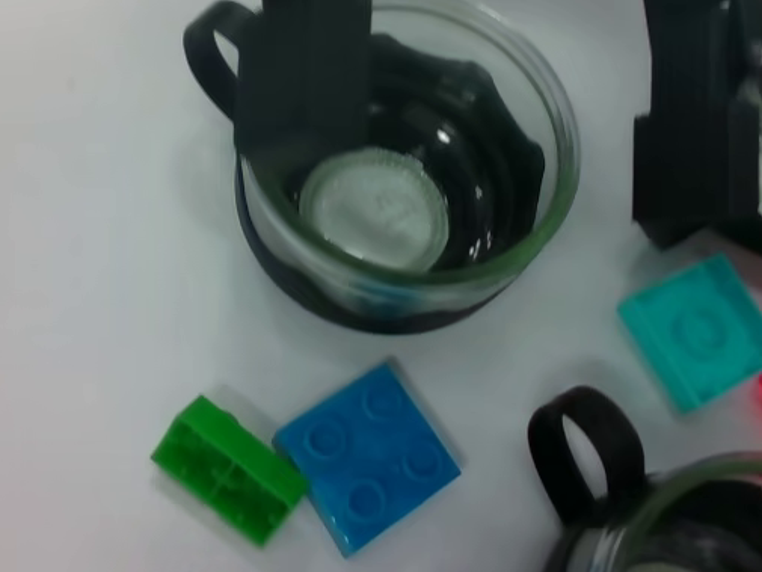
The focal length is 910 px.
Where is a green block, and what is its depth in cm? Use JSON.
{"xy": [207, 452], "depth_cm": 19.7}
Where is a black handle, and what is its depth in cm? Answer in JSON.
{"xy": [595, 414], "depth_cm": 21.1}
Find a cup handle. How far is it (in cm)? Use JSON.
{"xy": [227, 18], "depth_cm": 20.3}
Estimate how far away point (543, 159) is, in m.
0.205
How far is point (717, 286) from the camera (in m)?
0.237
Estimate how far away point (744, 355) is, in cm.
23.1
